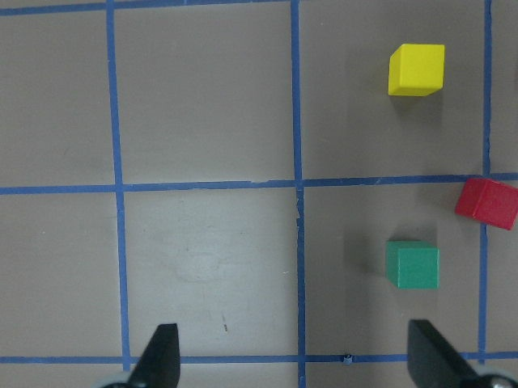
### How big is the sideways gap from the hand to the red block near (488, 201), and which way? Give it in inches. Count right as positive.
+9.9

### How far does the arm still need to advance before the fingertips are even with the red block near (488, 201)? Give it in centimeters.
28.6

